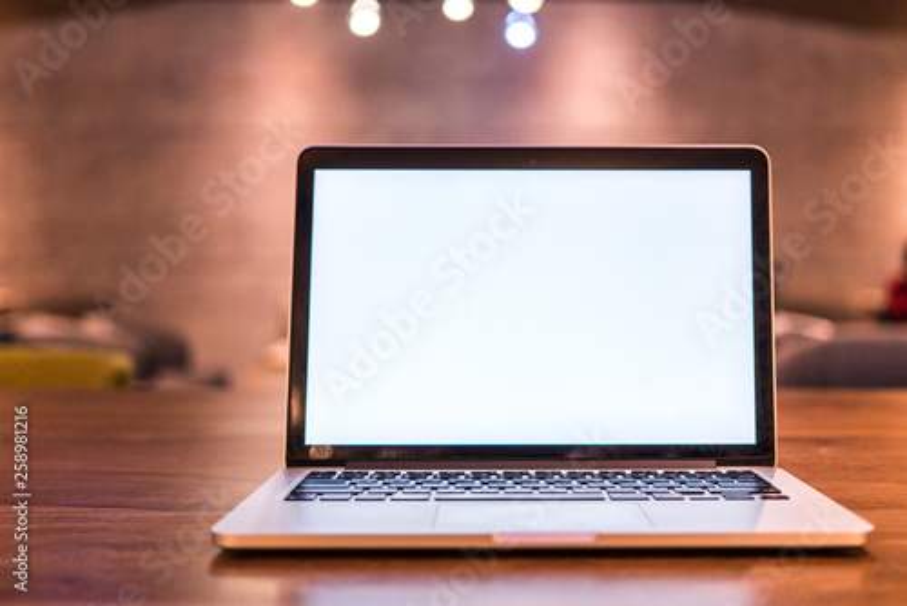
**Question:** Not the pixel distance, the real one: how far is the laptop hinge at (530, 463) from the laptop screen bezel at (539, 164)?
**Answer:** Best guess: 19.6cm.

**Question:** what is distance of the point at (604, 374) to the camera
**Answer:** Roughly 67.3cm.

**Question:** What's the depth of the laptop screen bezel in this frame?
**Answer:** About 69.7cm from the camera.

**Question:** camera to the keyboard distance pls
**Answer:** I'd say 60.9cm.

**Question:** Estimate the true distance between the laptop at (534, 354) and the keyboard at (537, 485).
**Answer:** 10.0cm

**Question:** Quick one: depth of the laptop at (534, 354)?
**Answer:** 67.8cm or so.

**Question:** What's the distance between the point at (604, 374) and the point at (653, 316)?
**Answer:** Looks like 5.0cm.

